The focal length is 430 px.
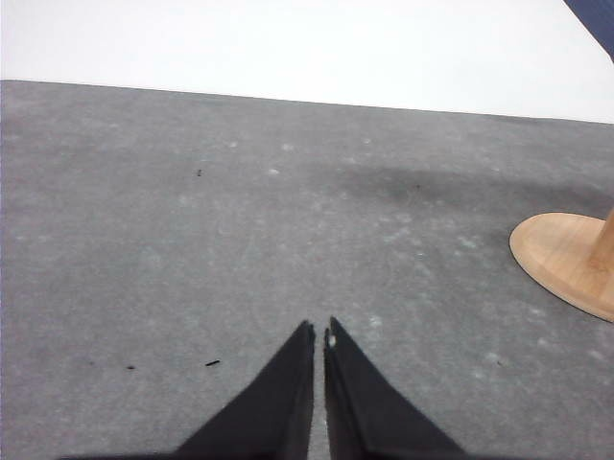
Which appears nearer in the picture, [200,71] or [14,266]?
[14,266]

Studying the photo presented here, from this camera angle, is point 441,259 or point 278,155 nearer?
point 441,259

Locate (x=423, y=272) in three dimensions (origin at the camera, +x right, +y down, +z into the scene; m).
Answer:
(0.084, 0.035, 0.351)

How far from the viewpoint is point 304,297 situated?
1.020 feet

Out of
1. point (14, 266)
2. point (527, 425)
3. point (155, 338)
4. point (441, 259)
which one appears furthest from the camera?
point (441, 259)

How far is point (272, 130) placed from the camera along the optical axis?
58.2 cm

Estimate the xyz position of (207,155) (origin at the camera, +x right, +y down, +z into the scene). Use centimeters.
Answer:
(-12.6, -8.4, 49.5)

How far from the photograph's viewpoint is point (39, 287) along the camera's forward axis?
0.293 meters

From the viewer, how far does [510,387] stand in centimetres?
26.3

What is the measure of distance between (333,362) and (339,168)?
16.48 inches

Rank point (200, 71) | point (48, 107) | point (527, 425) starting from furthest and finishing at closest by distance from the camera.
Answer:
point (200, 71)
point (48, 107)
point (527, 425)

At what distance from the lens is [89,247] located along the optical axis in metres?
0.334

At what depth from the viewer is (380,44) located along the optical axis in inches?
26.50

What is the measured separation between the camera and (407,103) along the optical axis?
2.384ft

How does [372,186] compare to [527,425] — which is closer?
[527,425]

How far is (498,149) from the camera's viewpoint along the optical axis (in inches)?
23.94

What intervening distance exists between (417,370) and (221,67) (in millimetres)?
564

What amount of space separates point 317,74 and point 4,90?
44.6cm

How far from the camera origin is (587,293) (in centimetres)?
33.1

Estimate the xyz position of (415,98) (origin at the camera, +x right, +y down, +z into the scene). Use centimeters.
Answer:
(16.0, -21.8, 72.4)

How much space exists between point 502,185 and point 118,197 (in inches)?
16.22

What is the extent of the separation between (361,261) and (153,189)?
0.700 ft

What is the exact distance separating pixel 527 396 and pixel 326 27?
1.881ft
